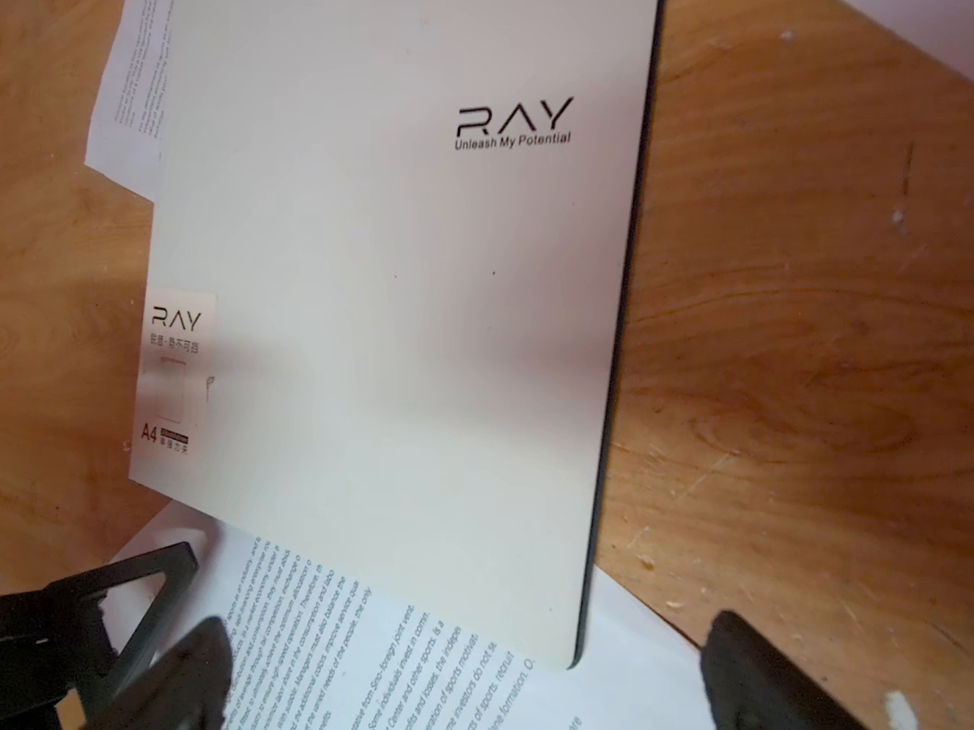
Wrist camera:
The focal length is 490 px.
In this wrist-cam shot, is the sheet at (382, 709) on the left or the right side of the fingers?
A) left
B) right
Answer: A)
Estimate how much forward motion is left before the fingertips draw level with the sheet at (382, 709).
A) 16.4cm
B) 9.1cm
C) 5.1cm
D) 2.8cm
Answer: C)
